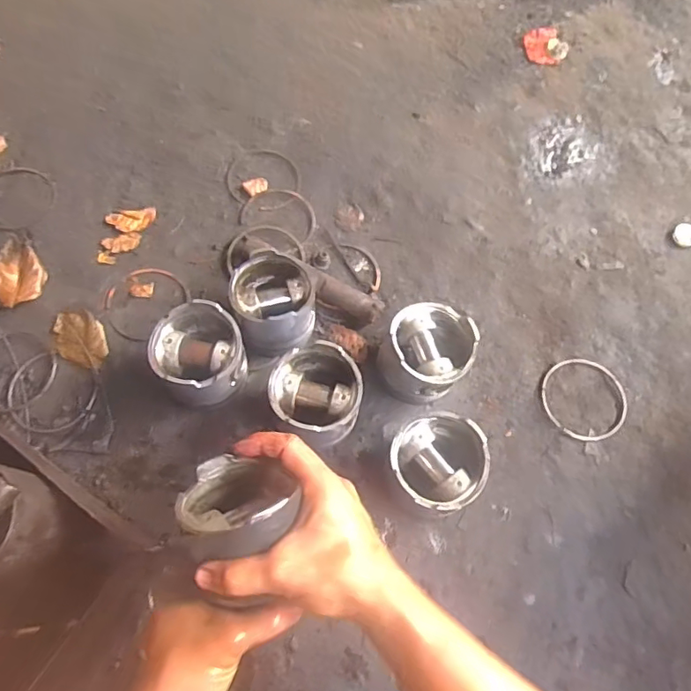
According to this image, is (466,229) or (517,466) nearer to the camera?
(517,466)

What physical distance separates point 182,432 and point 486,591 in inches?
14.32

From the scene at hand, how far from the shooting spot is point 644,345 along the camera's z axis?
2.185 ft

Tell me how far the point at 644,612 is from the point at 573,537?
96 mm

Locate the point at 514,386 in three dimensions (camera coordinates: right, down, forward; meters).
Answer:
(0.200, 0.049, 0.644)

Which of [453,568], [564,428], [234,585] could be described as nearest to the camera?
[234,585]

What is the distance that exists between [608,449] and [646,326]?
0.171 meters

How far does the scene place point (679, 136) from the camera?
78.8 cm

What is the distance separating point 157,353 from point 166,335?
0.022m

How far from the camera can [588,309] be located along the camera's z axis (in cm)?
68.1

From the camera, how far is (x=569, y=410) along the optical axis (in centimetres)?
63.2

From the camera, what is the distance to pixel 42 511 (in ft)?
1.448

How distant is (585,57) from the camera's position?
836 millimetres

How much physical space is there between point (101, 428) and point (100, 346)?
9.7cm

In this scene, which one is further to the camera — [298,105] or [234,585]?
[298,105]

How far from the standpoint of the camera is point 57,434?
580 millimetres

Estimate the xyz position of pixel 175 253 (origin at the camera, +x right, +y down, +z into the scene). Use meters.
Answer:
(-0.219, -0.119, 0.681)

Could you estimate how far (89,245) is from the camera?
0.671m

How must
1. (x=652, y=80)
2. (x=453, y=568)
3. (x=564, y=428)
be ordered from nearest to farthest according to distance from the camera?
(x=453, y=568) → (x=564, y=428) → (x=652, y=80)

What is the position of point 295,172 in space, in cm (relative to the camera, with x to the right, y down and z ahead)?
(-7.0, -24.2, 74.3)

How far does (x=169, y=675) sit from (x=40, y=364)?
40.6cm

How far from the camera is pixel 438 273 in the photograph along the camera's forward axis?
697 millimetres

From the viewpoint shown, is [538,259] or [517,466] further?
[538,259]
